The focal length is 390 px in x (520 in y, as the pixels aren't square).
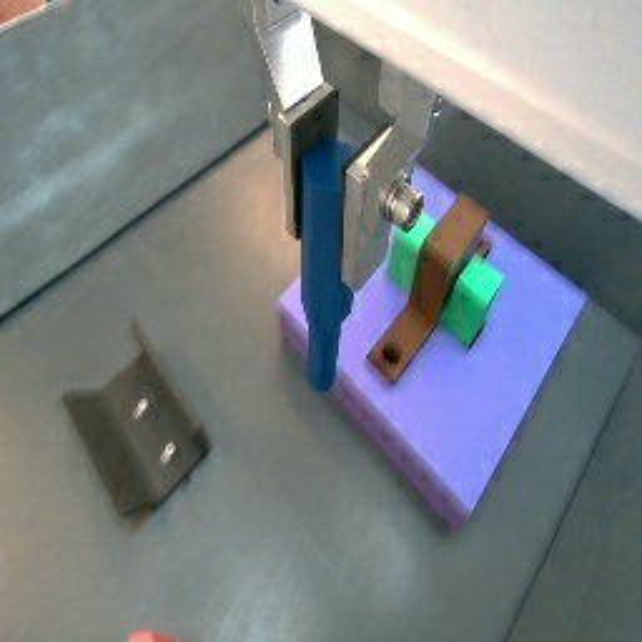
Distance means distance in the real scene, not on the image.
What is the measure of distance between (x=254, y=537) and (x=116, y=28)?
500 millimetres

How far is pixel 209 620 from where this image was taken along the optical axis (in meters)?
0.328

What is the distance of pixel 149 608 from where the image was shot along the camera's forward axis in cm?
33.2

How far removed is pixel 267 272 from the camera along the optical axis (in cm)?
48.8

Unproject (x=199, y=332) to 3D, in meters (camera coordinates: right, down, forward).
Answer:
(-0.132, 0.010, 0.450)

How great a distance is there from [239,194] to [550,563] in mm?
475

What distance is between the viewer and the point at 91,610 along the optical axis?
33.1 centimetres

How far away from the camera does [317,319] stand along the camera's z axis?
16.4 centimetres

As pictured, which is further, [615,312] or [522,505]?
[615,312]

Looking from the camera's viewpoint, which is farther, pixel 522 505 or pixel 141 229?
pixel 141 229

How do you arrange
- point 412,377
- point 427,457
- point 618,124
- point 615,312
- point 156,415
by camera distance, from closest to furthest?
1. point 618,124
2. point 427,457
3. point 412,377
4. point 156,415
5. point 615,312

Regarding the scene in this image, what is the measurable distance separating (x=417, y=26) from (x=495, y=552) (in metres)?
0.371

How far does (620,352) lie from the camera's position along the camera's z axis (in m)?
0.437

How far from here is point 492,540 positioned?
35.4 cm

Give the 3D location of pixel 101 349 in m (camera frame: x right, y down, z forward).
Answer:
(-0.240, 0.025, 0.440)

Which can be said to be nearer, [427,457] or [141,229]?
[427,457]

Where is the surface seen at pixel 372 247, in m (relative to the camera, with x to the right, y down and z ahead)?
(0.020, -0.019, 0.133)

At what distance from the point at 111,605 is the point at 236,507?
0.389ft

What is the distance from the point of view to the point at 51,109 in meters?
0.469

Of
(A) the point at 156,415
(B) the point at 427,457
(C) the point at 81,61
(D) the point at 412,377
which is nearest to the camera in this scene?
(B) the point at 427,457

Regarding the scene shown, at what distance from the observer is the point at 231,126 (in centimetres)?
58.6

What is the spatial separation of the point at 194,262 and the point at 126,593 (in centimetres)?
28.3

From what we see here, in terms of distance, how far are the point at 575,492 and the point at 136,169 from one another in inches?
22.80
